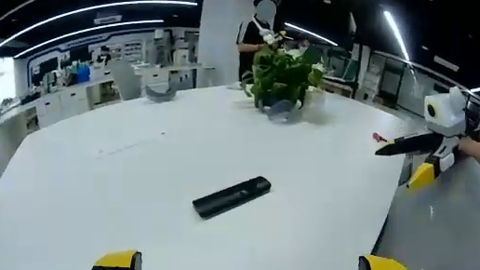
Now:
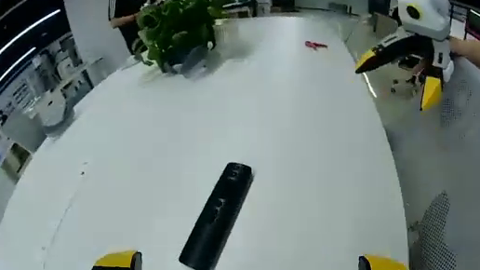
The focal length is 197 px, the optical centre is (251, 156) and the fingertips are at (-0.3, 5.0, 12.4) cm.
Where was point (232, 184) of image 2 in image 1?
[254, 187]
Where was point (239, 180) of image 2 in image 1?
[260, 186]
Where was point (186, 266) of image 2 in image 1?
[194, 208]
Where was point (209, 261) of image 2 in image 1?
[211, 213]
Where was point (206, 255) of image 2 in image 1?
[211, 210]
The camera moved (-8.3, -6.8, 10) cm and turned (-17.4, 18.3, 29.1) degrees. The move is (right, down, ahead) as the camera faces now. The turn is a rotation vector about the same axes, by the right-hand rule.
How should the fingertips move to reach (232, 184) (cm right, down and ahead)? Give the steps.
Same point in image 1: (254, 187)
Lens distortion: small
With the camera's turn undone = (254, 187) rotated by (17.4, -18.3, -29.1) degrees = (192, 140)
Parallax in y = 140 - 184 = -44 px
Pixels from centre = 140 - 156 = -16 px
Depth = (focal length * move down - pixels from centre * move ahead) / parallax = (197 * (-6.8) - (-16) * 10) / (-44) = (-1339.6 - (-160)) / (-44) = -1179.6 / (-44) = 26.8 cm
Right of the camera = (x - centre x) * depth / focal length = (232 - 251) * 26.8 / 197 = -2.6 cm
Down from the camera = (y - centre y) * depth / focal length = (184 - 156) * 26.8 / 197 = 3.8 cm
From the fingertips = (right, down, depth) - fingertips = (-2.6, 3.8, 26.8) - (-0.3, 5.0, 12.4) = (-2.3, -1.2, 14.4) cm
Is that point where the fingertips would close? no
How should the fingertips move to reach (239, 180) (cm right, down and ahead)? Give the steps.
Same point in image 1: (260, 186)
Lens distortion: small
With the camera's turn undone = (260, 186) rotated by (17.4, -18.3, -29.1) degrees = (197, 136)
Parallax in y = 136 - 180 = -44 px
Pixels from centre = 136 - 156 = -20 px
Depth = (focal length * move down - pixels from centre * move ahead) / parallax = (197 * (-6.8) - (-20) * 10) / (-44) = (-1339.6 - (-200)) / (-44) = -1139.6 / (-44) = 25.9 cm
Right of the camera = (x - centre x) * depth / focal length = (239 - 251) * 25.9 / 197 = -1.6 cm
Down from the camera = (y - centre y) * depth / focal length = (180 - 156) * 25.9 / 197 = 3.2 cm
From the fingertips = (right, down, depth) - fingertips = (-1.6, 3.2, 25.9) - (-0.3, 5.0, 12.4) = (-1.3, -1.8, 13.5) cm
Is that point where the fingertips would close? no
